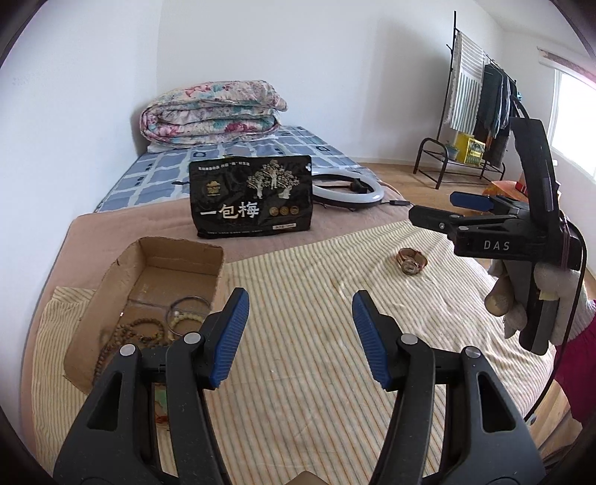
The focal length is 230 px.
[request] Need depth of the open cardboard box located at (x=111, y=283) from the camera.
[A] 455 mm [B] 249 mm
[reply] [B] 249 mm
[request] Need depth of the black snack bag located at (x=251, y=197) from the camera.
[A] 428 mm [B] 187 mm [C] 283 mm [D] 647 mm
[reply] [A] 428 mm
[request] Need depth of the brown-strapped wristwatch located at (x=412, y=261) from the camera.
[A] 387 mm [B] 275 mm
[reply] [A] 387 mm
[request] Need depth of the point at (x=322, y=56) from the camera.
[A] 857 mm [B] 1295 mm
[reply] [B] 1295 mm
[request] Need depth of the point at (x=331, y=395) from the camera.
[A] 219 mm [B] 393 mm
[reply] [A] 219 mm
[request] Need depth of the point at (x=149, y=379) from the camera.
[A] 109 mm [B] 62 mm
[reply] [B] 62 mm
